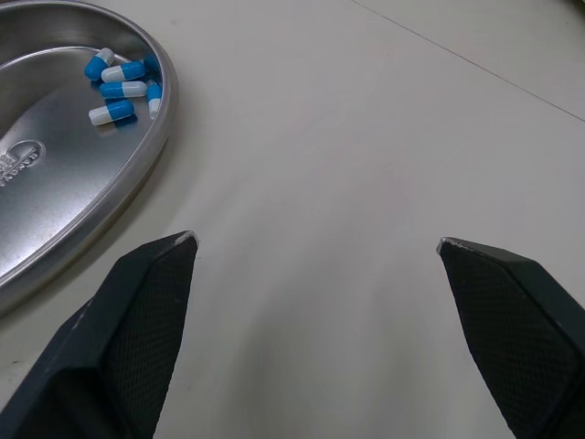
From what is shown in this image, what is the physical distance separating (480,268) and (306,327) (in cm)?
6.7

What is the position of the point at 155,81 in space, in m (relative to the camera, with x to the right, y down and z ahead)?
(-0.068, -0.070, 0.176)

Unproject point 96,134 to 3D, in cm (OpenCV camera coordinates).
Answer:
(-9.1, -4.1, 16.3)

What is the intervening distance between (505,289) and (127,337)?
0.072 metres

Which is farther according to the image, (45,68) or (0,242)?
(45,68)

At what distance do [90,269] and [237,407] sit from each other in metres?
0.074

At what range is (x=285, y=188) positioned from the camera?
15.8 cm

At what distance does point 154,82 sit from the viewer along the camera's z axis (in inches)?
6.88

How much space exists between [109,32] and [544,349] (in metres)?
0.212

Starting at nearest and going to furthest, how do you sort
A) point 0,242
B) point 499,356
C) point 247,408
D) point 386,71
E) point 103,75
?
point 499,356 → point 247,408 → point 0,242 → point 103,75 → point 386,71

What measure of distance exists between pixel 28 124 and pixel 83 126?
24mm

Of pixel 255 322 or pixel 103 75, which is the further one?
pixel 103 75

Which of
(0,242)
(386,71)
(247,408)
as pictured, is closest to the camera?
(247,408)

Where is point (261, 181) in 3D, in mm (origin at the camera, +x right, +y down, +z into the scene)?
(-14, -18, 158)

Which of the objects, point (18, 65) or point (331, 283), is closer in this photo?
point (331, 283)

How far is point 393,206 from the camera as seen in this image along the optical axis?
0.516 feet

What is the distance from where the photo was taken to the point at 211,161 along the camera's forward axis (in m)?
0.161

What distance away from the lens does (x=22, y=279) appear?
109mm

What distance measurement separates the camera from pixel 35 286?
0.114 metres

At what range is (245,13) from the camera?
0.697 feet

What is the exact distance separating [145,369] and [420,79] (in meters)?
0.202

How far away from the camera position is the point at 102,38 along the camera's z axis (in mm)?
179

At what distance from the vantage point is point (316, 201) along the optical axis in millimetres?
156
